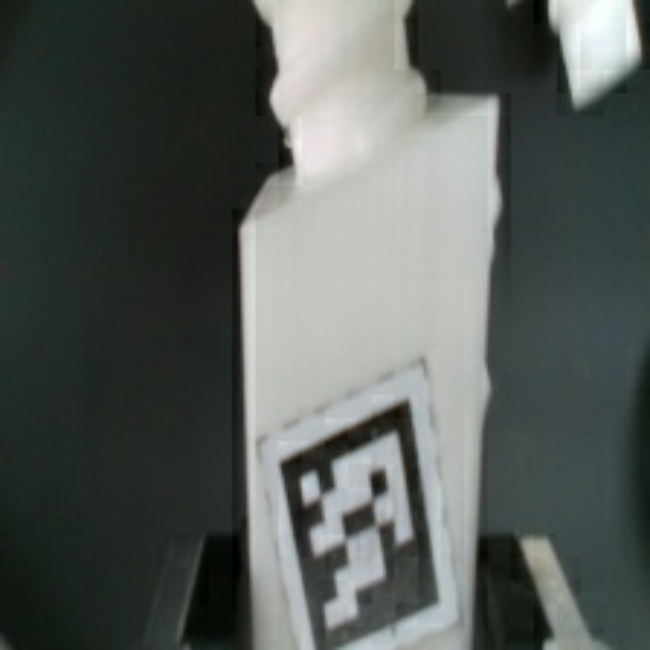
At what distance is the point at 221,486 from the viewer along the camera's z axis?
0.590 feet

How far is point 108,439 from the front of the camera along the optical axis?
175mm

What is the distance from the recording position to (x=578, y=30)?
0.148m

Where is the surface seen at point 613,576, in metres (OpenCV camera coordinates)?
(0.122, 0.062, 0.197)

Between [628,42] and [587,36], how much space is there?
14 mm

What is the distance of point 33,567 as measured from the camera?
6.99 inches

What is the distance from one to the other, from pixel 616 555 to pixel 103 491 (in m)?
0.212

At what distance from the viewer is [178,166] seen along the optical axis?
6.54 inches

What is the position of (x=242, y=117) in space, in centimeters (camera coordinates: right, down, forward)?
(-3.2, -4.1, 16.6)

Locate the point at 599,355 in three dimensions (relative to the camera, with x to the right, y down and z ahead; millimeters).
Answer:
(109, 8, 186)

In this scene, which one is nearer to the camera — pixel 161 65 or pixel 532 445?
pixel 161 65

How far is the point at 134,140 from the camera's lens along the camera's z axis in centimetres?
16.4

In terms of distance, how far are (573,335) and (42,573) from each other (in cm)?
21.5

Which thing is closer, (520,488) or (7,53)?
(7,53)

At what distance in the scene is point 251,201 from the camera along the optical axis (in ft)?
0.555

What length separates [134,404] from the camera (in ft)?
0.571

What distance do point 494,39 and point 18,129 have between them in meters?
0.171

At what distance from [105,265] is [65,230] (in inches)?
0.60

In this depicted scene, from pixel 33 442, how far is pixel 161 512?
49mm

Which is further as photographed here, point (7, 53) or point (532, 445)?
point (532, 445)

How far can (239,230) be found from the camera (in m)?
0.170
